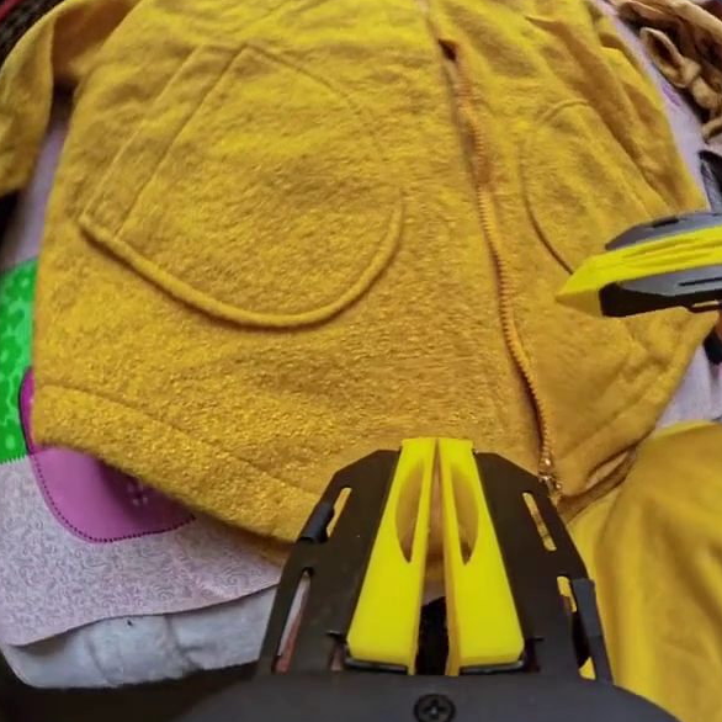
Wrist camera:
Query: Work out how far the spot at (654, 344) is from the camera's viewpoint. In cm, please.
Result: Maybe 26.5 cm.
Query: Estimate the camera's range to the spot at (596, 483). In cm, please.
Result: It's about 24.6 cm away.
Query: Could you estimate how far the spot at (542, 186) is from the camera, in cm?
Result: 25.7 cm or so.
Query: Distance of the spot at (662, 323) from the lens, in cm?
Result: 26.8 cm.
